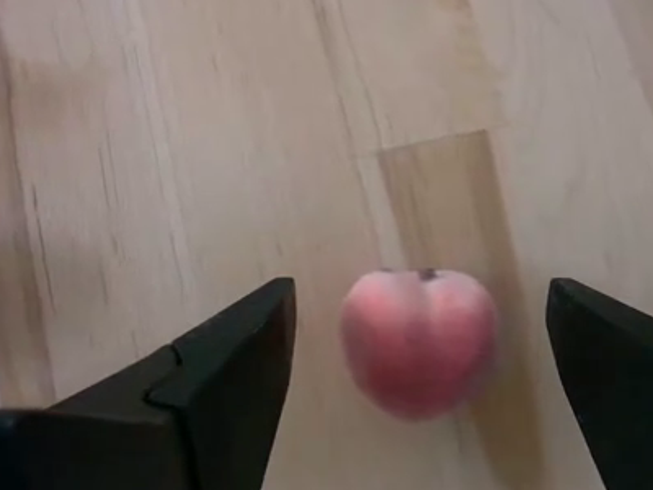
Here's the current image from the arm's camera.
Query: how far from the pink peach are the gripper tips right now
Result: 0.007 m
